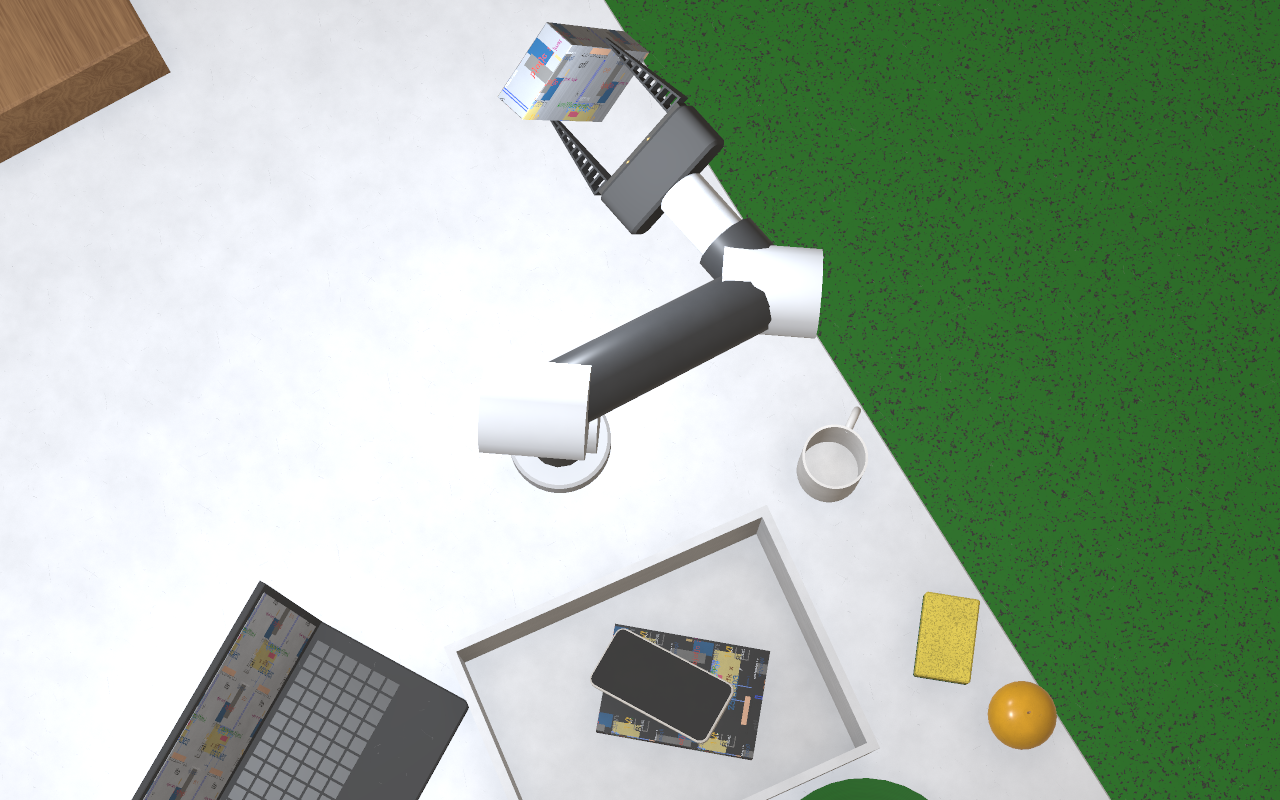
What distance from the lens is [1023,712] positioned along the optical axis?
89.96 inches

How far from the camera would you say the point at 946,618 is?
2.36 m

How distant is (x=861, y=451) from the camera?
7.763ft

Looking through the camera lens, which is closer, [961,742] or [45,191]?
[961,742]

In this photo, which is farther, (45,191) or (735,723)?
(45,191)

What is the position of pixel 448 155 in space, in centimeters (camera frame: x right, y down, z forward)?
(-24.0, -30.7, 251.6)

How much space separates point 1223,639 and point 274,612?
1.70 meters

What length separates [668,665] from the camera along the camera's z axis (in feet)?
7.57

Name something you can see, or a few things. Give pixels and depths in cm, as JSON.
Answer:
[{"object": "sponge", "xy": [946, 638], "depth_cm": 235.3}, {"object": "box", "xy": [570, 74], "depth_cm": 209.7}]

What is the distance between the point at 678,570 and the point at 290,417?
1.662 feet

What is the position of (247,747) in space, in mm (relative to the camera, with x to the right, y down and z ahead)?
(-456, 403, 2329)

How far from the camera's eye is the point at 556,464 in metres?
2.37

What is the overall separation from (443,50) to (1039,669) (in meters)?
1.43

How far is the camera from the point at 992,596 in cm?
326.8

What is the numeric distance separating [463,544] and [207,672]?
365 millimetres

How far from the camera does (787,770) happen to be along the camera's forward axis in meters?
2.34

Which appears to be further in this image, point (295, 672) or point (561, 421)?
point (295, 672)

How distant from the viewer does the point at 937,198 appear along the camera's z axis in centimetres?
342.7
